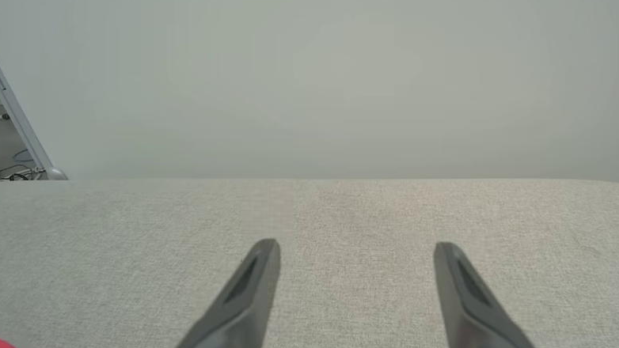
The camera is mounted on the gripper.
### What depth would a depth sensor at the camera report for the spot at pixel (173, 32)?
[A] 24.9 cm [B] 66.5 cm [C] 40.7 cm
[B]

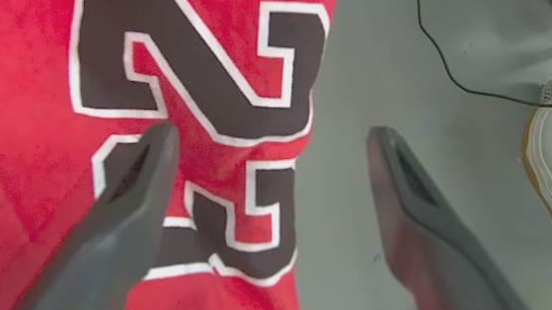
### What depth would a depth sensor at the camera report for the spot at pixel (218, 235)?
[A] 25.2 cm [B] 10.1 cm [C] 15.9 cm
[C]

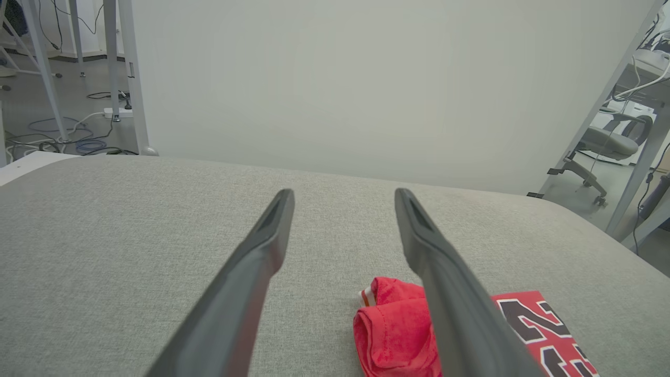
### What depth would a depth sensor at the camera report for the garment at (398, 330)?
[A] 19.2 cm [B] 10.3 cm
[A]

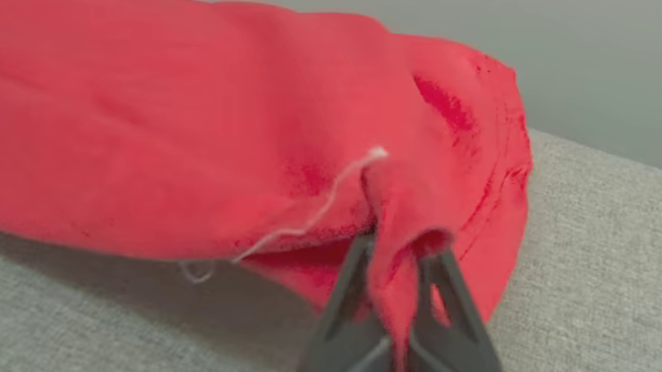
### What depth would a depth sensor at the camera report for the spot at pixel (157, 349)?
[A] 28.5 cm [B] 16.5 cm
[B]

